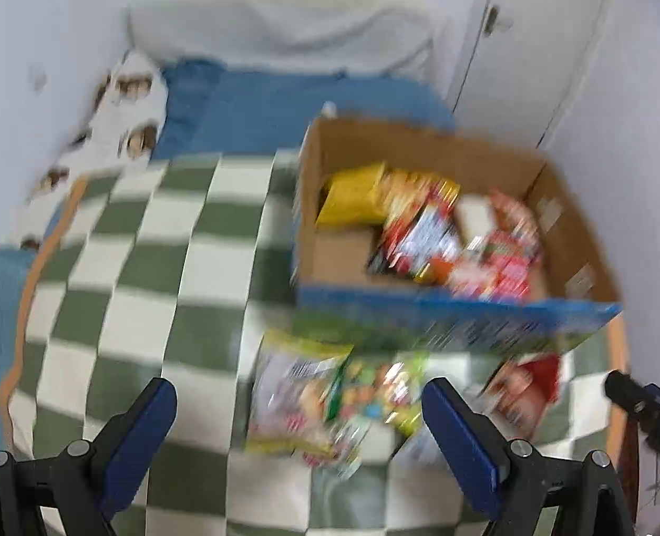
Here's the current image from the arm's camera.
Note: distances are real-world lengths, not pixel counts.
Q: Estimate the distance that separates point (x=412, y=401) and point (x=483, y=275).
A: 14.3 cm
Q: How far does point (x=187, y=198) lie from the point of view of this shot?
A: 38.7 cm
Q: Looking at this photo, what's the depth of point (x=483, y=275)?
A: 30.4 cm
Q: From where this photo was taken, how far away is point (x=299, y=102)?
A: 116.9 cm
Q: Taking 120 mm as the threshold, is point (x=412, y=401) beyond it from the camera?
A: yes
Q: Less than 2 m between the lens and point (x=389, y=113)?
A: yes
